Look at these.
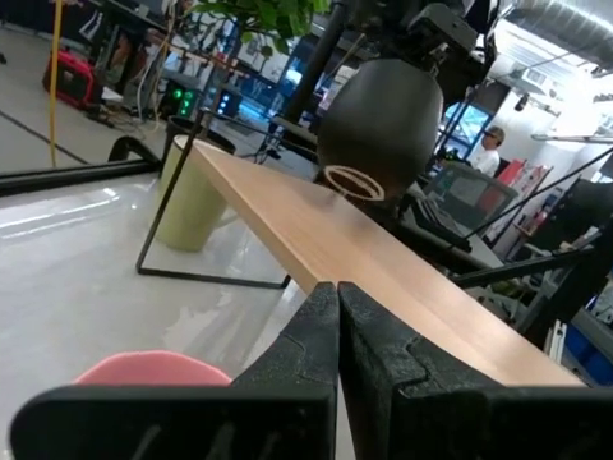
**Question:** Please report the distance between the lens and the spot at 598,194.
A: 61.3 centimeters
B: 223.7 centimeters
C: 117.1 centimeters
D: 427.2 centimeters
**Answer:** D

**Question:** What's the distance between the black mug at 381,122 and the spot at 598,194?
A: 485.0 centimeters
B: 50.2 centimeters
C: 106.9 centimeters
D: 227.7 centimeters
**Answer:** A

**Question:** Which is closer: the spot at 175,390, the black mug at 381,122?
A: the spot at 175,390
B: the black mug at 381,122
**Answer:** A

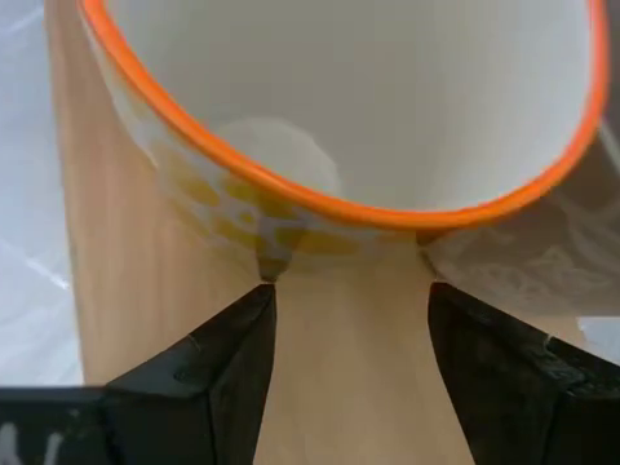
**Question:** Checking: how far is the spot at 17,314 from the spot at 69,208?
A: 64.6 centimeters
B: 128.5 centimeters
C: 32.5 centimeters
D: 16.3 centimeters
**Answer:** D

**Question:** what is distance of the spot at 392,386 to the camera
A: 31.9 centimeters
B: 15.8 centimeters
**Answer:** B

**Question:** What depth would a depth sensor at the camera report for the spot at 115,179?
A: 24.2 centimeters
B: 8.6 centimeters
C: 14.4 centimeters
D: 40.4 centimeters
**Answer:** C

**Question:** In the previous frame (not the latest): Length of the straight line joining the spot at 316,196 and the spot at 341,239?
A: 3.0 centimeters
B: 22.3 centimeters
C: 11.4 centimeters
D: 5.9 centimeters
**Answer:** C

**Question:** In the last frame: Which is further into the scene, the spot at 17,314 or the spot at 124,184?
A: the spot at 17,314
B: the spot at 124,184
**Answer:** A

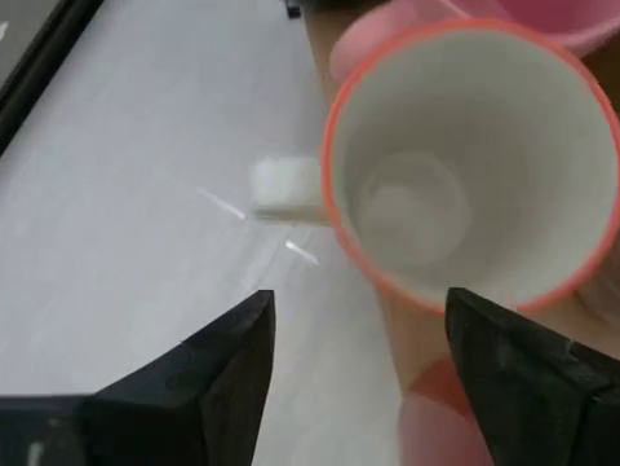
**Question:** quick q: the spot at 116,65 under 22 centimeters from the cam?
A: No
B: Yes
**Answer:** A

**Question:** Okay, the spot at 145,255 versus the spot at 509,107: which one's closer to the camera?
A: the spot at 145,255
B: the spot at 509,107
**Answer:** B

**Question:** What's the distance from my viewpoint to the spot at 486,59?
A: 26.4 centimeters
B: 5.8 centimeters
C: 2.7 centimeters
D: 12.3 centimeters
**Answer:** D

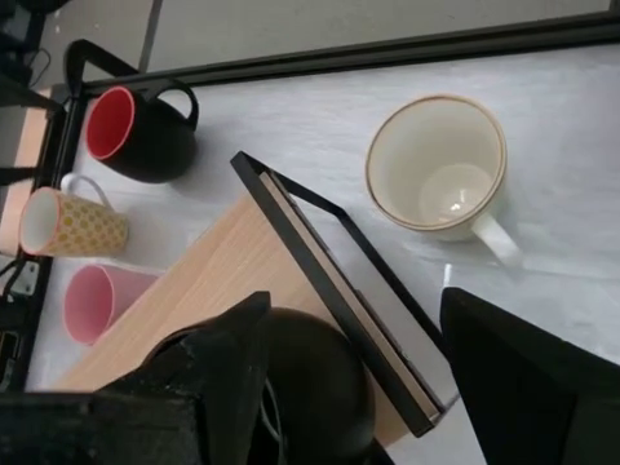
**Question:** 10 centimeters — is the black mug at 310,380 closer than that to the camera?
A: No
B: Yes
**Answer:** A

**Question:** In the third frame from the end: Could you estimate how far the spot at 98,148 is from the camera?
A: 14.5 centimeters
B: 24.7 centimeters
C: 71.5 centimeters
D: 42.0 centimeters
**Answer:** A

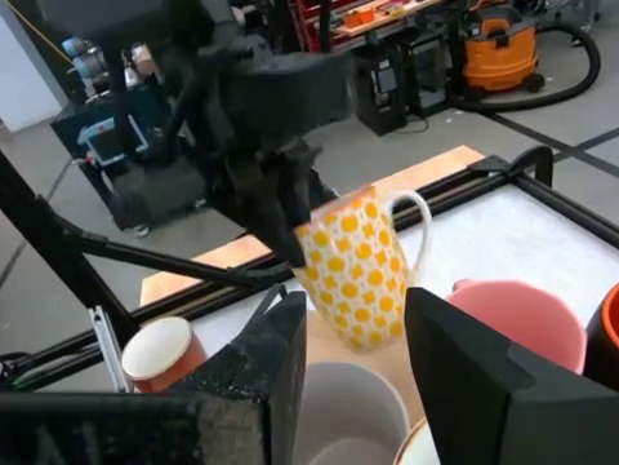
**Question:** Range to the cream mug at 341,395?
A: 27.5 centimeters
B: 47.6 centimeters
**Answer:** A

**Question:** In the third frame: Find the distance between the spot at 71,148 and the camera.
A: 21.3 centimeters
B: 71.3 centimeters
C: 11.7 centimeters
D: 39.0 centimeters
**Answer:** D

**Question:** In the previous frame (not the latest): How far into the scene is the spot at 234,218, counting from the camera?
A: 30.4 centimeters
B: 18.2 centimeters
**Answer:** A

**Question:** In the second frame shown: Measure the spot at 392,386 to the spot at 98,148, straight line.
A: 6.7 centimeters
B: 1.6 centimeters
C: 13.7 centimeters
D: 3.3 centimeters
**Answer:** C

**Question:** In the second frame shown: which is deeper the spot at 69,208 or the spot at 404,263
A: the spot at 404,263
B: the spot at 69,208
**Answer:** A

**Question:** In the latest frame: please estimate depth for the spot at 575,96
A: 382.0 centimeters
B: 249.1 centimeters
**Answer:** B

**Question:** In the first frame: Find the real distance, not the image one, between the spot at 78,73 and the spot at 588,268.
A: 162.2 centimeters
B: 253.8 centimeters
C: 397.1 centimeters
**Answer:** C

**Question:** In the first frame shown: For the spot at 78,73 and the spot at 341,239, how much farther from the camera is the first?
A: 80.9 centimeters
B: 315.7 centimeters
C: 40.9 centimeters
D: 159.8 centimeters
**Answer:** B

